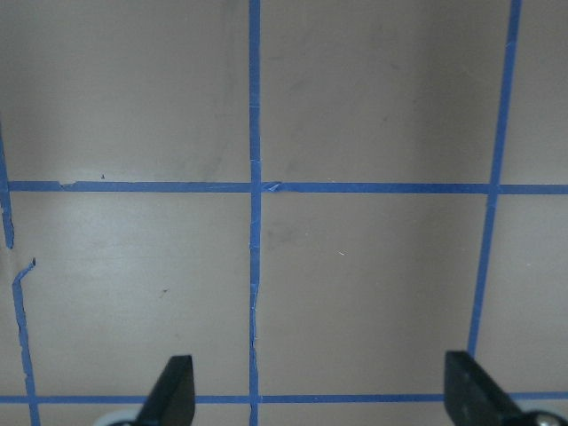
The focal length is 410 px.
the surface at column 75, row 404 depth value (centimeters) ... 45
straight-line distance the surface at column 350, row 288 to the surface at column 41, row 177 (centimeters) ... 32
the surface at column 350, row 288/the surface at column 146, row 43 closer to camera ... surface at column 146, row 43
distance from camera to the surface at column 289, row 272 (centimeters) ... 42
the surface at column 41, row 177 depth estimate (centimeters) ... 39
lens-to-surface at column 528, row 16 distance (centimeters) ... 37
